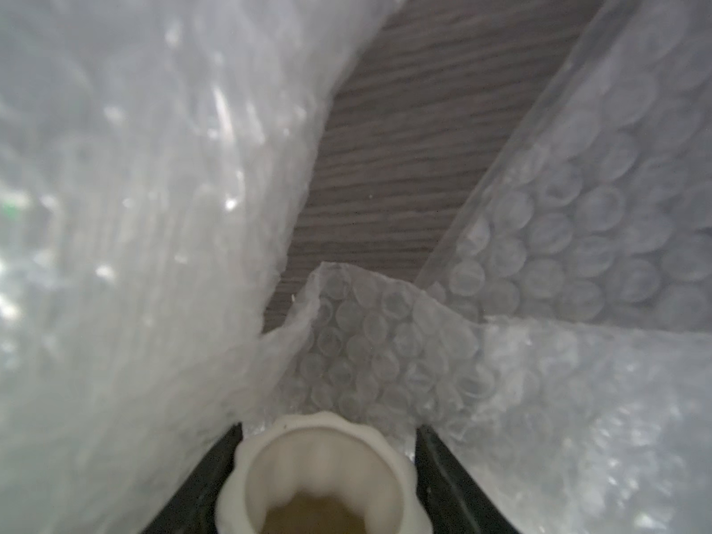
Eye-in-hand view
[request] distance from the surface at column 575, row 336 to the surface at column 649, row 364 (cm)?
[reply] 1.5
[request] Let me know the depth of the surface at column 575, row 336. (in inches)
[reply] 3.1
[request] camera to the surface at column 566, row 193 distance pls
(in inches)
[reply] 2.9
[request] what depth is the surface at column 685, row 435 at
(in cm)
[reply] 7.6
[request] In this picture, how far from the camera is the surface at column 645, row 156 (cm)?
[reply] 6.7
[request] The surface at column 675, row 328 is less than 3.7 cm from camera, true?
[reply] No
